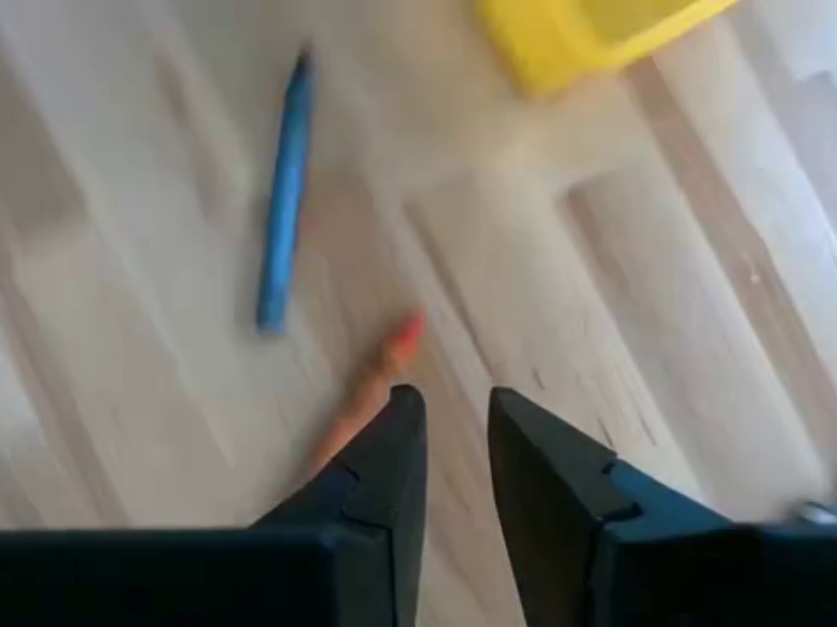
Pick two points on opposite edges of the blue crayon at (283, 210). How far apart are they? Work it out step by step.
Actual span ≈ 9.5 cm
Edge pixels: (267, 335), (306, 47)
Apparent span = √((306 - 267)² + (335 - 47)²) = 291 px
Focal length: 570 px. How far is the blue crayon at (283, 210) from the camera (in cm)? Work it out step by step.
Depth = focal length × actual span / apparent span = 570 × 9.5 / 291 = 18.6 cm
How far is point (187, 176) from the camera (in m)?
0.18
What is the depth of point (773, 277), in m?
0.20
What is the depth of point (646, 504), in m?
0.06
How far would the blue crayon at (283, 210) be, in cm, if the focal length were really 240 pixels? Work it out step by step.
Depth = focal length × actual span / apparent span = 240 × 9.5 / 291 = 7.8 cm
